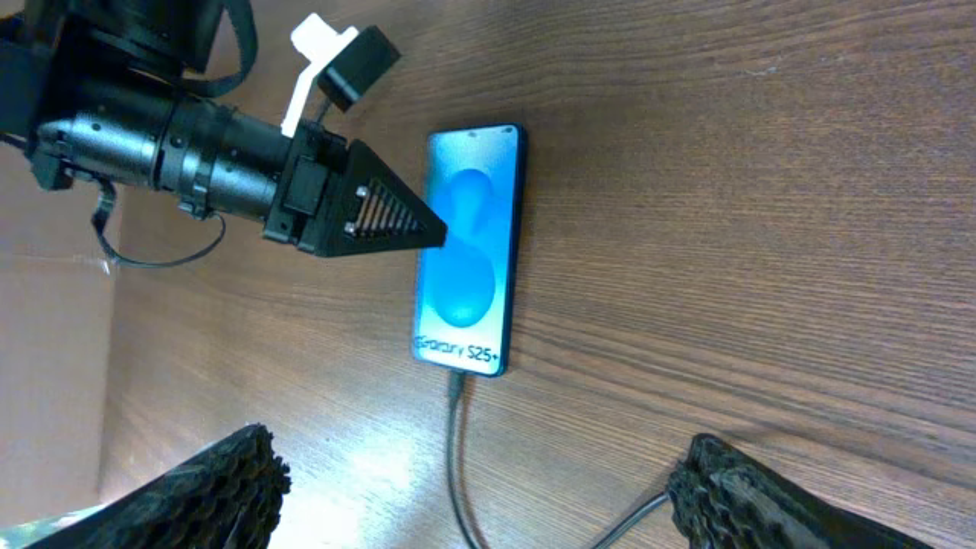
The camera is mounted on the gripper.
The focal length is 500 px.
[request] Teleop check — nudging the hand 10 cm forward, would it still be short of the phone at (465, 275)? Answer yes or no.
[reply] Yes.
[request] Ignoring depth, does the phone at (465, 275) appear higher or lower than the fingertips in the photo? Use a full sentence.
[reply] In the photo, the phone at (465, 275) appears higher than the fingertips.
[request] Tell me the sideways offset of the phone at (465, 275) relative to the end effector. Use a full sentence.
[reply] Compared with the fingertips, the phone at (465, 275) sits off to the side by 0.5 in to the left.
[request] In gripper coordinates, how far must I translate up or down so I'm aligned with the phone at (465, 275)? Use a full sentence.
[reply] In gripper coordinates, the vertical correction needed to align with the phone at (465, 275) is 2.5 in down.
